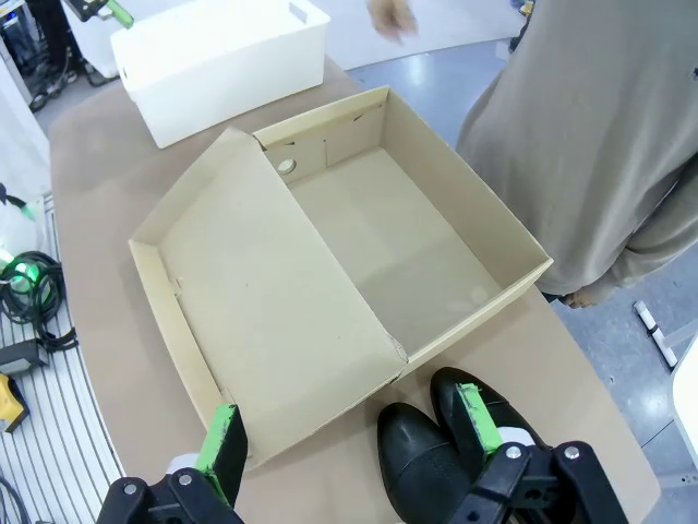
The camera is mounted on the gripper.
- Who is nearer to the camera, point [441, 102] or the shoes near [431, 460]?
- the shoes near [431, 460]
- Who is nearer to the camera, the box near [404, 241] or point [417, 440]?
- point [417, 440]
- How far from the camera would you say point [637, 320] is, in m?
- 1.494 m
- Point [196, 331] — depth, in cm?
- 46.7 cm
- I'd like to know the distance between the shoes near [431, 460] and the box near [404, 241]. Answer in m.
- 0.294 m
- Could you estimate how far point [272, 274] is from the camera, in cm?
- 42.3 cm
